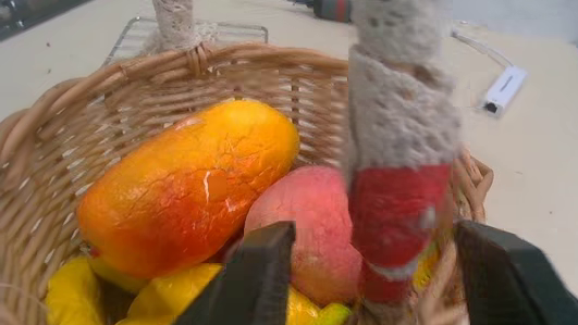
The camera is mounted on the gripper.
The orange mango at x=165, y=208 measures 6 centimeters across.
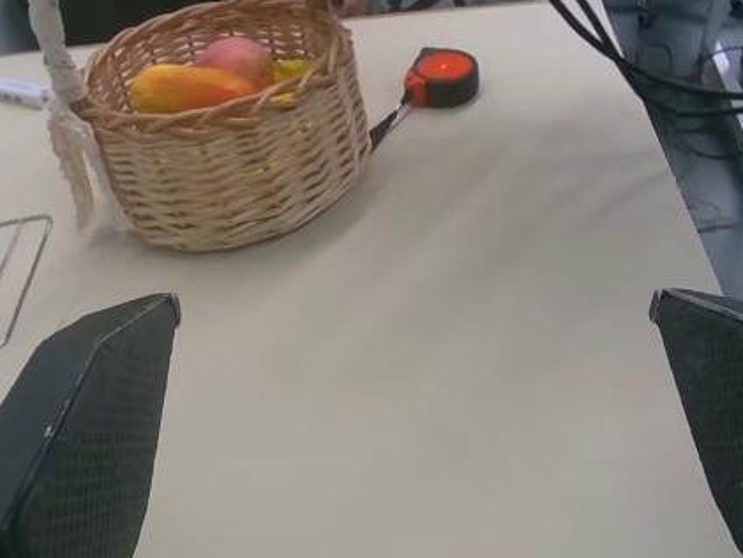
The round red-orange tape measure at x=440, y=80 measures 6 centimeters across.
